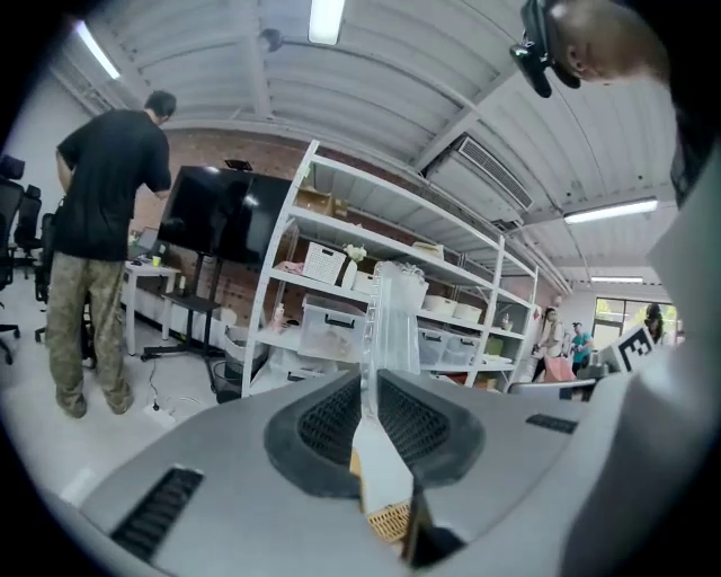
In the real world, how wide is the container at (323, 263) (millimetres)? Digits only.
224

